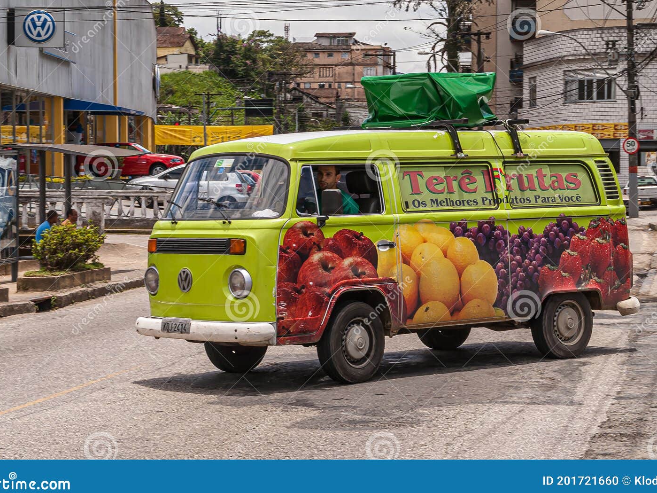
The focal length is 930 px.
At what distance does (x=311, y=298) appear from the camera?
8326 millimetres

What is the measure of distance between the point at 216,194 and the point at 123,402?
2083 mm

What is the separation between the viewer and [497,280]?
9.66 m

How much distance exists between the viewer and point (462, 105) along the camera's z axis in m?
10.1

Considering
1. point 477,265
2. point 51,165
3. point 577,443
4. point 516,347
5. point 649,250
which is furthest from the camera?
point 51,165

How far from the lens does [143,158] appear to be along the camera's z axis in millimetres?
42335

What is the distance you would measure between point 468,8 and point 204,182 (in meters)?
43.4

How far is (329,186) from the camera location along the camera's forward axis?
8775mm

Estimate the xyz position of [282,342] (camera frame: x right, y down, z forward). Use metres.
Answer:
(-0.41, 0.84, 8.17)

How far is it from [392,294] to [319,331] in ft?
3.01

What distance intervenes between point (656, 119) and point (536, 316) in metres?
46.1

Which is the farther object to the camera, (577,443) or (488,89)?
(488,89)

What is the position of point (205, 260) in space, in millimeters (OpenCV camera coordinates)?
(-1112, 124, 8412)

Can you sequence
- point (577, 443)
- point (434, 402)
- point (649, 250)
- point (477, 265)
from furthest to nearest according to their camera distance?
point (649, 250) → point (477, 265) → point (434, 402) → point (577, 443)

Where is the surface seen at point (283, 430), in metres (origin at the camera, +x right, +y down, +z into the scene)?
(-0.34, 1.37, 6.91)

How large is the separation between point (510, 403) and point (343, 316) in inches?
66.2

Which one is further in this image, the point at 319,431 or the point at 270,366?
the point at 270,366

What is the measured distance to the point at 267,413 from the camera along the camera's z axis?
753 centimetres

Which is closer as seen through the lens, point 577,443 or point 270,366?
point 577,443

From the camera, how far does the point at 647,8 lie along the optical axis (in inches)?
2315

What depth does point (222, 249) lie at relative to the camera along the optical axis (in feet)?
27.1

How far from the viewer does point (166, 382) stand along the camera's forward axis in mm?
9098

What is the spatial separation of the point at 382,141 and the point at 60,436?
4177 mm
